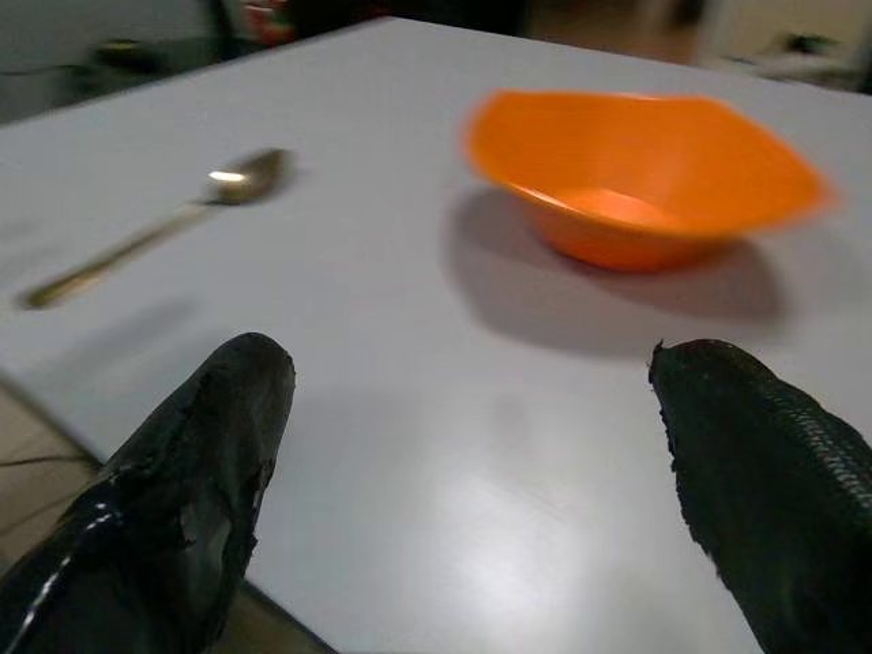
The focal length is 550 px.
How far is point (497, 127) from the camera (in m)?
0.358
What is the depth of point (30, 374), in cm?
26.6
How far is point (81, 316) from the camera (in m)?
0.296
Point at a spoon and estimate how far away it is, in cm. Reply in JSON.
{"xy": [250, 180], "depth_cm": 38.4}
